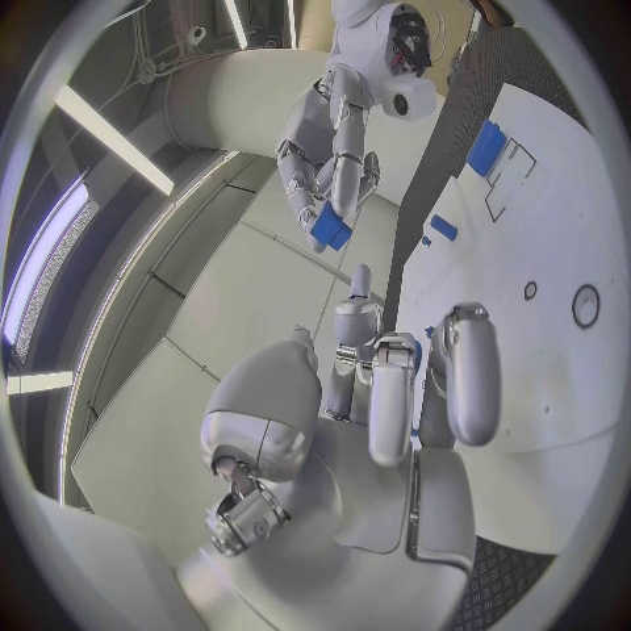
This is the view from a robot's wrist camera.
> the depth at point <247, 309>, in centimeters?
110.4 centimeters
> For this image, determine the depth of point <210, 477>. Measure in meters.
0.795 meters
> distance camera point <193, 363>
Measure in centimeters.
96.6 centimeters
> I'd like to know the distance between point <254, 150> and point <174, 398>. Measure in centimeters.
170.5 centimeters
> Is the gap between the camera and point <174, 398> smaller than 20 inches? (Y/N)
N
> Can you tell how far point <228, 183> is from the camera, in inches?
73.6 inches
